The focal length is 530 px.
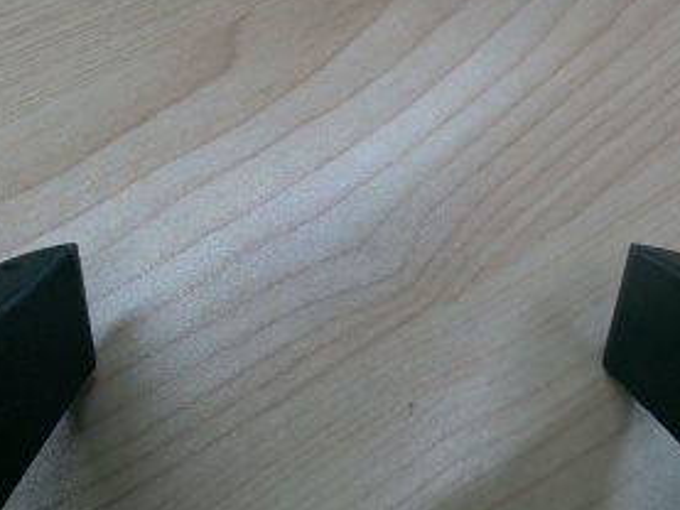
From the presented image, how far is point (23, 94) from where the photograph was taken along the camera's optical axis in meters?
0.152

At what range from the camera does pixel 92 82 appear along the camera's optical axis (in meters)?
0.156

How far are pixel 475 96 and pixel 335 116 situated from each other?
43 millimetres

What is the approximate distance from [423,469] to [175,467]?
55 mm

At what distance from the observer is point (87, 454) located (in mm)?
113

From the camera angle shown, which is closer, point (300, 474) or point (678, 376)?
point (678, 376)

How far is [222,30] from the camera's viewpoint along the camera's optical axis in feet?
0.552

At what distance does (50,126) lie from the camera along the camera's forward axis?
0.486 ft

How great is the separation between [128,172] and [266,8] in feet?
0.242

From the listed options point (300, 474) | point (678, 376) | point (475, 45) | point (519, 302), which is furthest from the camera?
point (475, 45)

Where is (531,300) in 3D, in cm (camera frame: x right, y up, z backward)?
(4.8, -1.1, -13.8)

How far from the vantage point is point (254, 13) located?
0.173 metres

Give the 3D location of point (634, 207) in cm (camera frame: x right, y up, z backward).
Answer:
(8.1, 1.3, -15.2)

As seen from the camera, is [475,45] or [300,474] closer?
[300,474]

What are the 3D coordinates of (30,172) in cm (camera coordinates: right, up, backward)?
(-8.5, 2.3, -14.1)

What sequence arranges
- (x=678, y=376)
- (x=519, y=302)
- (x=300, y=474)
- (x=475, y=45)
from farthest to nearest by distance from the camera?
1. (x=475, y=45)
2. (x=519, y=302)
3. (x=300, y=474)
4. (x=678, y=376)

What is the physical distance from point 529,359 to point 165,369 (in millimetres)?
87

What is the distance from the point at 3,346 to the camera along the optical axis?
2.67 inches

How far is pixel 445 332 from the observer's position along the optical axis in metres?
0.132

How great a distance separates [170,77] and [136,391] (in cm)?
9.4

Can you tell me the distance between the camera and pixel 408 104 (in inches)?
6.35

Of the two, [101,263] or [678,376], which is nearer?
[678,376]

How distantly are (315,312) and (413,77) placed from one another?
82 millimetres
